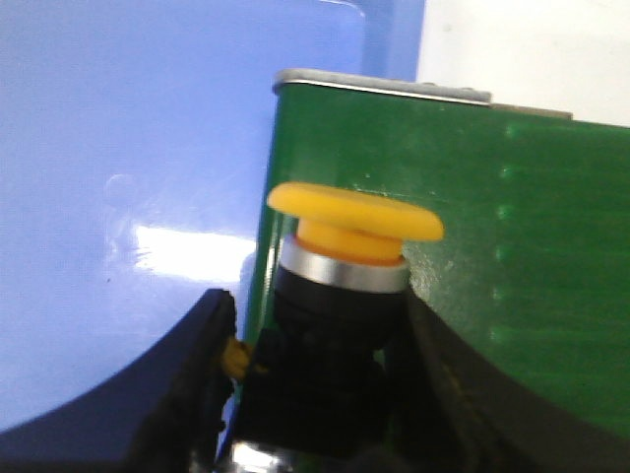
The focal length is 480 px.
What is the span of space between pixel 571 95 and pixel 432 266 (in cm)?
14.3

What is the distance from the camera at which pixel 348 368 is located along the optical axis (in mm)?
107

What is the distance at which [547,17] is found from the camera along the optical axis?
0.256 meters

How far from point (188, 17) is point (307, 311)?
20.1 centimetres

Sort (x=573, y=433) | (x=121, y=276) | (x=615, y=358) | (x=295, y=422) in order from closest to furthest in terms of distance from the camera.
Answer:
(x=573, y=433), (x=295, y=422), (x=615, y=358), (x=121, y=276)

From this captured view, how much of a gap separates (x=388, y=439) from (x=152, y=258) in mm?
161

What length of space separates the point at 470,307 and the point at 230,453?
0.102 metres

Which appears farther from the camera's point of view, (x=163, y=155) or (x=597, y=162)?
(x=163, y=155)

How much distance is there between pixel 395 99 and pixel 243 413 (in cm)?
12.3

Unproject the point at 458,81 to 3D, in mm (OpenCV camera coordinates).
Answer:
(73, -69, 250)

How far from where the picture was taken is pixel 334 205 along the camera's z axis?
106 mm

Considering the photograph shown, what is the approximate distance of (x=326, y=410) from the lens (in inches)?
4.16

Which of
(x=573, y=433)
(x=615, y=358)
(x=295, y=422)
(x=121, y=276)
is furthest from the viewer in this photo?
(x=121, y=276)

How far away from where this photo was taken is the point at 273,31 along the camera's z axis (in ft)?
0.826

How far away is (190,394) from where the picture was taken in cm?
8.5

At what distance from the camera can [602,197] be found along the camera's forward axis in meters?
0.181

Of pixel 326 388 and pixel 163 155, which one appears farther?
pixel 163 155

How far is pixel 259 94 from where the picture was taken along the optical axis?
0.811 ft

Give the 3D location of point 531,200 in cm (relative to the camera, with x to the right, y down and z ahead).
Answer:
(8.0, -0.5, 18.0)

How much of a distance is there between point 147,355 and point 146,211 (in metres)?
0.161

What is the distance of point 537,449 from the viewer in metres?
0.063

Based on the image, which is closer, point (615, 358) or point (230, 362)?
point (230, 362)

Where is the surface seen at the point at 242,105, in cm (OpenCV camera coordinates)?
(-3.7, -5.5, 24.6)
